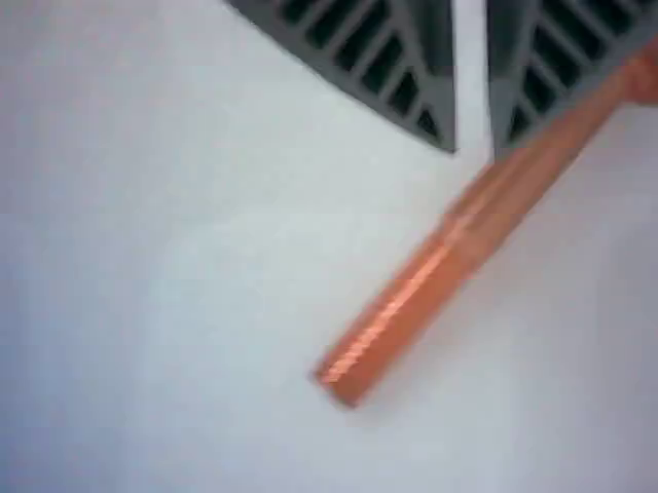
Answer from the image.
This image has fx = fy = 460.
the surface at (293, 155) depth (from camera) (centimeters) ... 17.3
estimated depth of the surface at (436, 175) (centimeters) ... 17.0
depth of the surface at (308, 327) (centimeters) ... 18.0
the surface at (299, 290) depth from viewpoint (centimeters) ... 17.8
camera depth of the surface at (288, 369) (centimeters) ... 18.1
3D distance between the surface at (293, 242) and the surface at (299, 290) (centimeters) ... 1.8
